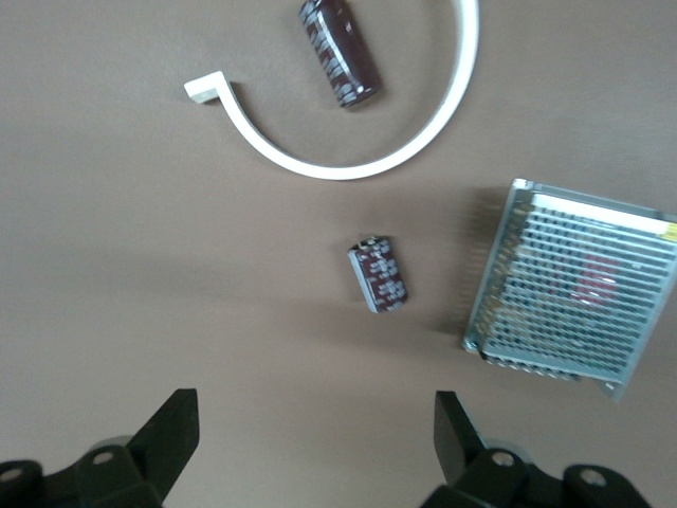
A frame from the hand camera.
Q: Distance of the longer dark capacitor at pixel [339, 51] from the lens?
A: 24.2cm
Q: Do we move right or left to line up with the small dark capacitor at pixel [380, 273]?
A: right
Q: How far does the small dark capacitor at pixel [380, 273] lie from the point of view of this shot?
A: 27.4cm
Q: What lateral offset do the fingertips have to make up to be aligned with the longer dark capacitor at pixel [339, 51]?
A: right by 0.8cm
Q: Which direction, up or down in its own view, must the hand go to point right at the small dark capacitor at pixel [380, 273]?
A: up
